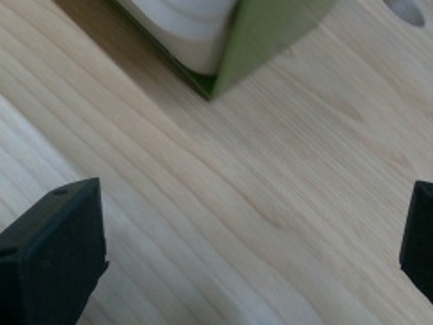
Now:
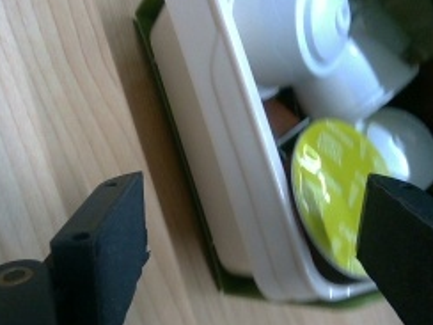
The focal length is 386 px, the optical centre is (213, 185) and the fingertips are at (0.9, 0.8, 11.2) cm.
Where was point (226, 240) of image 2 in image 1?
[177, 45]
